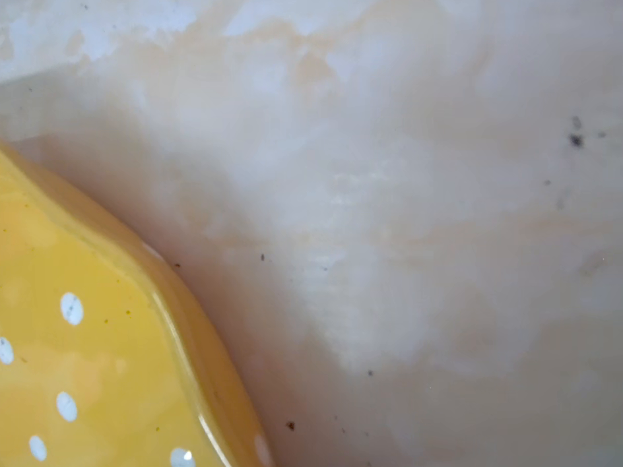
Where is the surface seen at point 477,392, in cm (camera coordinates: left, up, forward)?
(-3.1, -2.8, 8.5)

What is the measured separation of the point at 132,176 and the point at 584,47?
0.09 m

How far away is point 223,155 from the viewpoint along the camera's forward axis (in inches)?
3.85

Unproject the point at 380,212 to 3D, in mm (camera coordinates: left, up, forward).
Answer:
(-13, 4, 87)

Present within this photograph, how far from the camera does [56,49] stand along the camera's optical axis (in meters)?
0.11

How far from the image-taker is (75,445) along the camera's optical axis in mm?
116

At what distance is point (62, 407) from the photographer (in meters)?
0.12

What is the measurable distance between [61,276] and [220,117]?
0.06m

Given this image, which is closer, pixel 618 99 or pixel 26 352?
pixel 618 99

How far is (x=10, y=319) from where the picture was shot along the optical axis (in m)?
0.12

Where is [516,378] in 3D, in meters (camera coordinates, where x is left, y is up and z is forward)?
(-0.036, -0.025, 0.082)

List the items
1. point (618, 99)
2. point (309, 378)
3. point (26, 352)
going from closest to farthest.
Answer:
point (618, 99) < point (309, 378) < point (26, 352)

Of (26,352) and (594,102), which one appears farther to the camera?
(26,352)

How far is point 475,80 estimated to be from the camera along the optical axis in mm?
79

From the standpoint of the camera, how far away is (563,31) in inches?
2.93

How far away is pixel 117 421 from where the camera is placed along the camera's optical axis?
109 millimetres

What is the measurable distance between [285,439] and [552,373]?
0.185ft

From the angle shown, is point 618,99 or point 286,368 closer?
point 618,99

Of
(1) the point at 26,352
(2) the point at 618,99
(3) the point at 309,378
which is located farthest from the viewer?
(1) the point at 26,352

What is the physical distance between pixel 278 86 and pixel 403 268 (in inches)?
1.65

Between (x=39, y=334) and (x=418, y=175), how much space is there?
10.7 centimetres

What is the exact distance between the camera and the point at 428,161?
0.273 ft

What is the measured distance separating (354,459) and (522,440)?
3.3 cm
